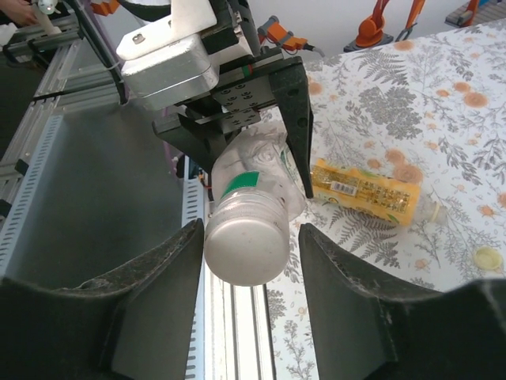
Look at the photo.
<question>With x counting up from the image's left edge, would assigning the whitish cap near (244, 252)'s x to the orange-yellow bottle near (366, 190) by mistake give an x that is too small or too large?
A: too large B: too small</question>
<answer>B</answer>
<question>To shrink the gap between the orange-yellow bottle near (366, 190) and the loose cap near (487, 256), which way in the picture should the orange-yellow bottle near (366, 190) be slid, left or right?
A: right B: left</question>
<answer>A</answer>
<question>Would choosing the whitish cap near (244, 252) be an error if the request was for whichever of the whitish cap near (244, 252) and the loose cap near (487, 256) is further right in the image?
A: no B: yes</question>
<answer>B</answer>
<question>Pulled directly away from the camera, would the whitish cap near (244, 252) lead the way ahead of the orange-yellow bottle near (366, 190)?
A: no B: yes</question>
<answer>A</answer>
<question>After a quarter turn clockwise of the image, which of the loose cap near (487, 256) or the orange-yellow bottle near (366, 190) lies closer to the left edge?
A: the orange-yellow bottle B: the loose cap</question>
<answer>B</answer>
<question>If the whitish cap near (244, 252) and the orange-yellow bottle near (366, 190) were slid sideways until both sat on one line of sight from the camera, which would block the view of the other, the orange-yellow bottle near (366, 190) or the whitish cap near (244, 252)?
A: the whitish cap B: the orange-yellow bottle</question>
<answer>A</answer>
